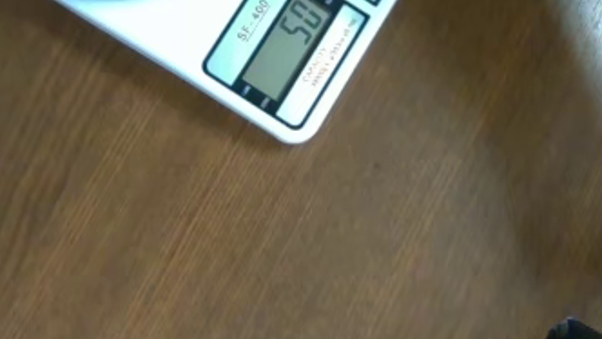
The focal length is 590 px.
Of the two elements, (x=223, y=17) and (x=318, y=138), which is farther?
(x=318, y=138)

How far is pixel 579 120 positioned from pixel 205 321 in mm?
215

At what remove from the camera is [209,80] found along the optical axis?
272 millimetres

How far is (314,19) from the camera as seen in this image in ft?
0.925

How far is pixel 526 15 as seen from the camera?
1.019ft

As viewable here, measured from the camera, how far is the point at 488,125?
0.304 m

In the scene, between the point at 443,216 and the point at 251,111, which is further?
the point at 443,216

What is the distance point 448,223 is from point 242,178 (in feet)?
0.345

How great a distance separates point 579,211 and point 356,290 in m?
0.121

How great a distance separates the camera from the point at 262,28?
10.91 inches

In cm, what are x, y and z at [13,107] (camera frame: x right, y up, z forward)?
(-14.3, 3.1, 28.4)

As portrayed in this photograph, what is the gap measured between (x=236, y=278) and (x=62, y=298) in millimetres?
83

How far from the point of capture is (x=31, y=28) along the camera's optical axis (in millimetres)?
288

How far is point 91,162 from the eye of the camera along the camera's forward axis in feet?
0.936

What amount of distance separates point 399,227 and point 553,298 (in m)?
0.084

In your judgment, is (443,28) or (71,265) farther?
(443,28)

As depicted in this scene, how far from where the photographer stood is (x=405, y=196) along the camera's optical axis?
297mm

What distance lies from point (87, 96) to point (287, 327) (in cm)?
15.0

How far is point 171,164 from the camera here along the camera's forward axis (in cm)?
28.9

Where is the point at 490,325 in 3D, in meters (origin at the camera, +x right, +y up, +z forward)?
(0.092, -0.076, 0.296)

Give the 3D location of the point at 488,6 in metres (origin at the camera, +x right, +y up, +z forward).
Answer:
(0.098, 0.086, 0.309)
